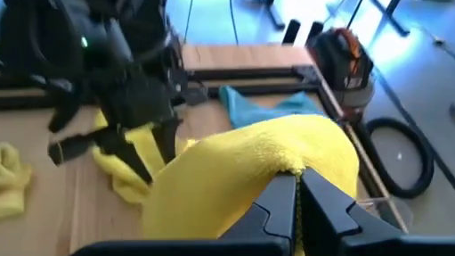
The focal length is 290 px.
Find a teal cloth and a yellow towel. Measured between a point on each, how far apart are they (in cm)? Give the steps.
Teal cloth: at (247, 112), depth ≈ 60.8 cm
Yellow towel: at (5, 174), depth ≈ 40.2 cm
Gap in the image plane ≈ 33.5 cm
Depth gap = 60.8 - 40.2 = 20.6 cm
Straight-line distance = √(gap in the image plane² + depth gap²) = √(33.5² + 20.6²) = 39.3 cm
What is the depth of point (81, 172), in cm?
46.4
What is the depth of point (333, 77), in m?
1.357
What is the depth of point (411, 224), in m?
1.583
